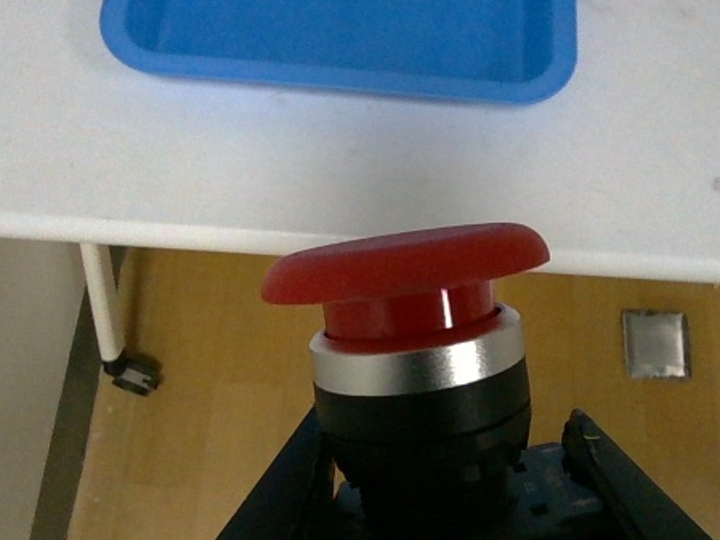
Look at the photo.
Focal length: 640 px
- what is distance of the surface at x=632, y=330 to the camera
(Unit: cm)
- Around 118.9 cm.
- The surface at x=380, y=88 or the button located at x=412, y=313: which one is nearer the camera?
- The button located at x=412, y=313 is closer to the camera.
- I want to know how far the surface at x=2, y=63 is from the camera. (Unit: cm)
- Estimated at 38.5 cm.
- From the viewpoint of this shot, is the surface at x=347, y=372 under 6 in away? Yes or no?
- Yes.
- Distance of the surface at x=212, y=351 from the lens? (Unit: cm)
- I'd say 121.1 cm.
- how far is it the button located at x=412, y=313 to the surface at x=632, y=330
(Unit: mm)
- Roughly 1229 mm.
